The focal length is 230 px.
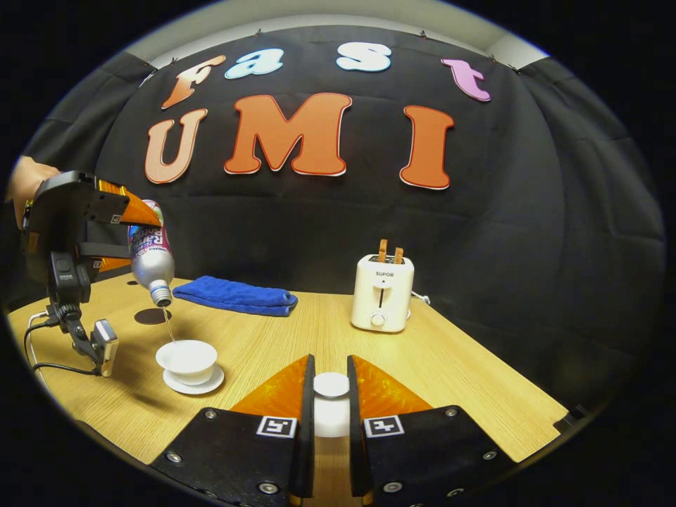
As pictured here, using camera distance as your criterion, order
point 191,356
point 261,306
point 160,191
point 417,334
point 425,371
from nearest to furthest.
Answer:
point 191,356, point 425,371, point 417,334, point 261,306, point 160,191

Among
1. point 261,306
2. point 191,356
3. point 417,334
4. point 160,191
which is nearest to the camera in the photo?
point 191,356

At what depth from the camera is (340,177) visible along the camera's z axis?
0.597m

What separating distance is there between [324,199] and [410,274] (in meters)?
0.343

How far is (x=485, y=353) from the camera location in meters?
0.320

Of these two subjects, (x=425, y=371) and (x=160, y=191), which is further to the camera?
(x=160, y=191)

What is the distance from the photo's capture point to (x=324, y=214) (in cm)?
63.1

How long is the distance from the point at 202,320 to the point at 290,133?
617mm

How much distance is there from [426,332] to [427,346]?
69 mm

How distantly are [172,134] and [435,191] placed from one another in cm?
92.2

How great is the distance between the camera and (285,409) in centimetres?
7.9

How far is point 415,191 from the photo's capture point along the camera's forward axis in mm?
590

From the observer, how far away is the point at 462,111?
48.7 centimetres

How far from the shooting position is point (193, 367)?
193mm

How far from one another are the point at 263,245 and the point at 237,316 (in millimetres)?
269

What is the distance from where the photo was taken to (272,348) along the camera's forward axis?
368 mm

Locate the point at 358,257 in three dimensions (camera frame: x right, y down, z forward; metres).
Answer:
(0.060, 0.013, 0.668)

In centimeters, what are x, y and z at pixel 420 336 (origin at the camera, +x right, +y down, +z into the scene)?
(18.0, 19.9, 42.9)

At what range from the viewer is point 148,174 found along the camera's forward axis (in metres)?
0.562

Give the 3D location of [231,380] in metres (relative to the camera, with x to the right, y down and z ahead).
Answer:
(-0.149, 0.204, 0.243)

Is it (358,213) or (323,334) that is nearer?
(323,334)

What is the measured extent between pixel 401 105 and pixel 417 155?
0.626 ft

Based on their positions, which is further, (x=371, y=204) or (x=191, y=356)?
(x=371, y=204)
